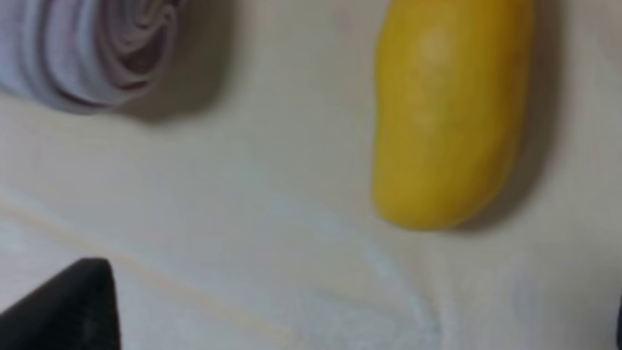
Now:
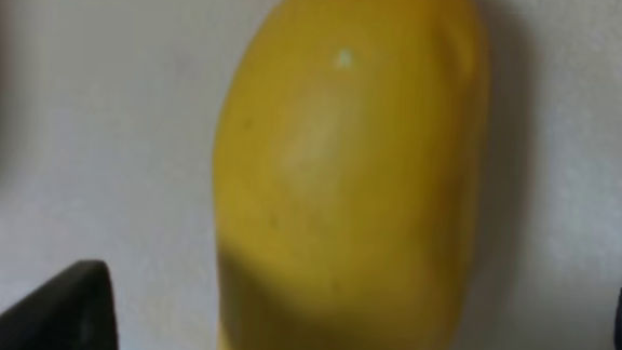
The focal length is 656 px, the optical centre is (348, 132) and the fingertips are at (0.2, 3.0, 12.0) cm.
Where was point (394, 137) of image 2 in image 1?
[479, 27]
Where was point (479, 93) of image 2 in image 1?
[527, 10]
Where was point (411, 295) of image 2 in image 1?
[487, 119]
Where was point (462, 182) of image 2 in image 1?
[517, 59]
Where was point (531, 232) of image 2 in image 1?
[561, 118]
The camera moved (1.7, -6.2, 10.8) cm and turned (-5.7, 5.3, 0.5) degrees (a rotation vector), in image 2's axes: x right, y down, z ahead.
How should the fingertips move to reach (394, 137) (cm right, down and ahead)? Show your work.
In image 1: (479, 27)
Lens distortion: small
Without the rotation = (479, 27) rotated by (5.7, -5.3, -0.5) degrees = (418, -40)
Shift in y = -40 - 137 = -177 px
Pixels from centre = -40 - 132 = -172 px
Depth = (focal length * move down - pixels from centre * move ahead) / shift = (656 * (-6.2) - (-172) * 10.8) / (-177) = (-4067.2 - (-1857.6)) / (-177) = -2209.6 / (-177) = 12.5 cm
Right of the camera = (x - centre x) * depth / focal length = (394 - 348) * 12.5 / 656 = 0.9 cm
Down from the camera = (y - centre y) * depth / focal length = (137 - 132) * 12.5 / 656 = 0.1 cm
Offset = (right, down, depth) - fingertips = (0.9, 0.1, 12.5) - (0.2, 3.0, 12.0) = (0.7, -2.9, 0.5) cm
Would the fingertips close on that exact spot? no
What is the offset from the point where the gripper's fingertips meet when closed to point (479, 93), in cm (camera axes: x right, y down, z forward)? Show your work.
In image 1: (527, 10)
Lens distortion: small
Without the rotation = (527, 10) rotated by (5.7, -5.3, -0.5) degrees = (465, -57)
Shift in y = -57 - 93 = -150 px
Pixels from centre = -57 - 132 = -189 px
Depth = (focal length * move down - pixels from centre * move ahead) / shift = (656 * (-6.2) - (-189) * 10.8) / (-150) = (-4067.2 - (-2041.2)) / (-150) = -2026 / (-150) = 13.5 cm
Right of the camera = (x - centre x) * depth / focal length = (479 - 348) * 13.5 / 656 = 2.7 cm
Down from the camera = (y - centre y) * depth / focal length = (93 - 132) * 13.5 / 656 = -0.8 cm
Offset = (right, down, depth) - fingertips = (2.7, -0.8, 13.5) - (0.2, 3.0, 12.0) = (2.5, -3.8, 1.5) cm
Would the fingertips close on that exact spot? no
